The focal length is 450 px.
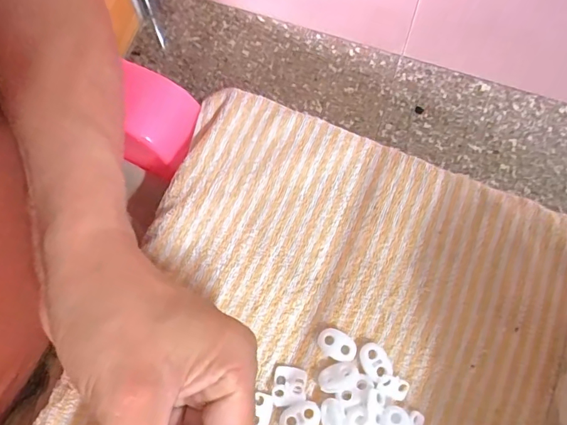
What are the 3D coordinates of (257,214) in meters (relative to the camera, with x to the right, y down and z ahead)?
(-0.016, 0.001, 0.283)

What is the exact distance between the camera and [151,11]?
0.90 meters

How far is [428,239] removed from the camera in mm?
280

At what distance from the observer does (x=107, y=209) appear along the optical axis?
0.20m

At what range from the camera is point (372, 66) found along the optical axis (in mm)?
909

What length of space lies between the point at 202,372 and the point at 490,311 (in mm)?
174

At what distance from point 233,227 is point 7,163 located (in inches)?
5.37

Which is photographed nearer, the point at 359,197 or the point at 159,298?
the point at 159,298

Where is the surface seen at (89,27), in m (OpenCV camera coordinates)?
(-0.109, -0.104, 0.254)

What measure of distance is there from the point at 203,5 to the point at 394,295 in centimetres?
82.2

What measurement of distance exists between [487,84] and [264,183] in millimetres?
789

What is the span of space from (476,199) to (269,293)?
0.14m

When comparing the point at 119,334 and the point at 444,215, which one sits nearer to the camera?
the point at 119,334

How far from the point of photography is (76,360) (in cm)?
17.2

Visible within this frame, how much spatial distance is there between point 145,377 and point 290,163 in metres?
0.16

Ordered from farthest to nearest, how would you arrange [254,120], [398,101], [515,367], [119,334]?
1. [398,101]
2. [254,120]
3. [515,367]
4. [119,334]

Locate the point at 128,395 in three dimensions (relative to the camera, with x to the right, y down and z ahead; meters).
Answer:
(-0.058, 0.068, 0.168)

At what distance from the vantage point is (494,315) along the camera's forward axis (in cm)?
26.7

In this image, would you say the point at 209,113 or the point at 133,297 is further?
the point at 209,113

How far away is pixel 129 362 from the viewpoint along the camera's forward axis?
0.17 m

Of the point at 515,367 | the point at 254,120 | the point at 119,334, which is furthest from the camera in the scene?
the point at 254,120

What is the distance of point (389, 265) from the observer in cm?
27.5

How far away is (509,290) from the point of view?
0.27 metres
